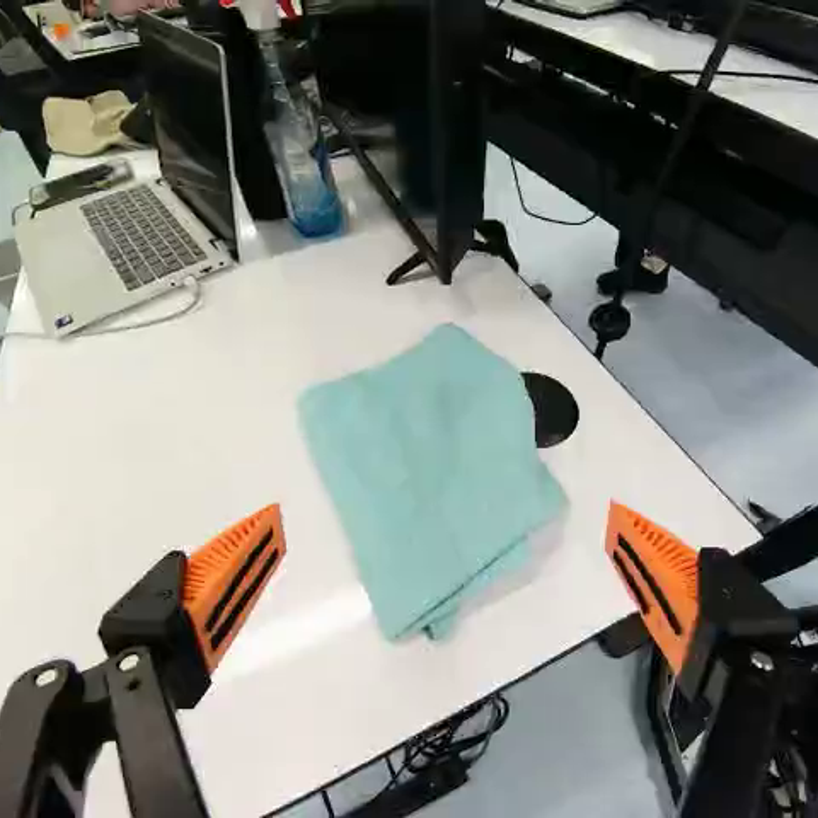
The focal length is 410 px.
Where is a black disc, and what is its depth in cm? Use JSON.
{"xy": [554, 411], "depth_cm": 38.7}
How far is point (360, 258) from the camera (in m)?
0.540
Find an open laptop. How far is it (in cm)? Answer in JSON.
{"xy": [135, 239], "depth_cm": 55.3}
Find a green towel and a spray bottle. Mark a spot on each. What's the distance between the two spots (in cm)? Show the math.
Green towel: at (432, 469), depth ≈ 33.6 cm
Spray bottle: at (300, 154), depth ≈ 48.7 cm
Difference across the image ≈ 40.0 cm
Depth difference = 48.7 − 33.6 = 15.1 cm
Distance = √(difference across the image² + depth difference²) = √(40.0² + 15.1²) = 42.8 cm
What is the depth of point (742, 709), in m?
0.091
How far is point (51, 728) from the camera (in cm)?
9.0
